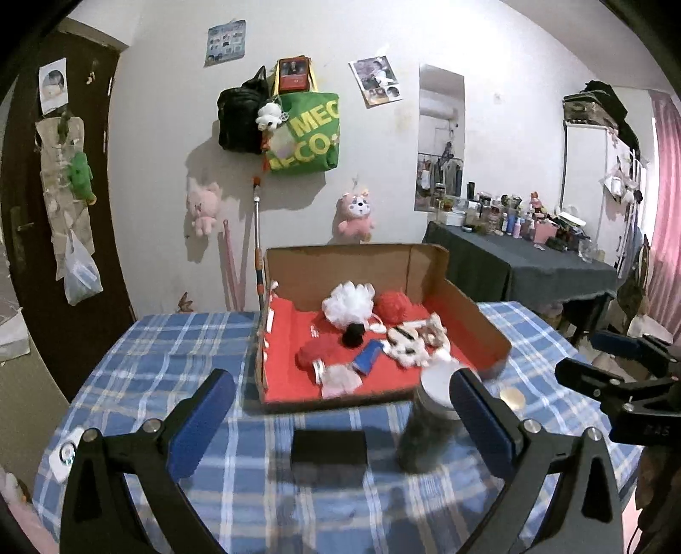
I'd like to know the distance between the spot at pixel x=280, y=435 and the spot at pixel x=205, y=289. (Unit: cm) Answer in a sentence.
In the real scene, the spot at pixel x=280, y=435 and the spot at pixel x=205, y=289 are separated by 130.9 centimetres, point to point.
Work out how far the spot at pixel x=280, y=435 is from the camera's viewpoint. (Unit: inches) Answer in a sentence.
The distance from the camera to the spot at pixel x=280, y=435 is 10.8 inches.
